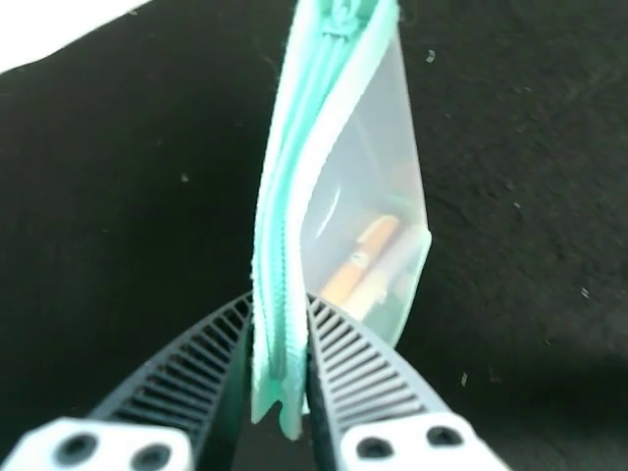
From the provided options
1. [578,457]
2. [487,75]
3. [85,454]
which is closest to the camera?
[85,454]

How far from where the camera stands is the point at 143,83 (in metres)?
0.414

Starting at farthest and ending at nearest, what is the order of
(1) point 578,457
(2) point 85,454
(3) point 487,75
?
(3) point 487,75 → (1) point 578,457 → (2) point 85,454

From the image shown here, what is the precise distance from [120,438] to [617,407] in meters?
0.281

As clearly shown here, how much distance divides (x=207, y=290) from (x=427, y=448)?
0.275 metres

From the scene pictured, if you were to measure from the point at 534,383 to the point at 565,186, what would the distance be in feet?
0.431

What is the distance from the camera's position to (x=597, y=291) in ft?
0.903

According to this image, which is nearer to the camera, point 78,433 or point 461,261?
point 78,433

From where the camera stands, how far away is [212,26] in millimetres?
416

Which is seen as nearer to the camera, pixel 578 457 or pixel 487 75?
pixel 578 457

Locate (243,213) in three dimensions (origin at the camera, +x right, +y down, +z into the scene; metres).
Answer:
(-0.054, -0.016, 0.344)

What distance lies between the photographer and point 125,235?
36.6cm

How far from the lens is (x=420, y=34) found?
14.45 inches

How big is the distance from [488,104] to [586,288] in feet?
0.488

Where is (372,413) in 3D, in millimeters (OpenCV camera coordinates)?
(11, 35, 86)

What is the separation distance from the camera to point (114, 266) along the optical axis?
358mm

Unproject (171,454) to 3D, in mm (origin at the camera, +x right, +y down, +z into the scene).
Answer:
(-23, 36, 72)

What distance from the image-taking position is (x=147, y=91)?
41.0cm

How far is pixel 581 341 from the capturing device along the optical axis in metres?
0.268

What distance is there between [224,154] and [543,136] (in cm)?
24.3

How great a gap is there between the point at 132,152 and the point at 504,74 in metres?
0.314

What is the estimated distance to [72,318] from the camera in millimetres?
350

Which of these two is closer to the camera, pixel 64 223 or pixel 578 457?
pixel 578 457
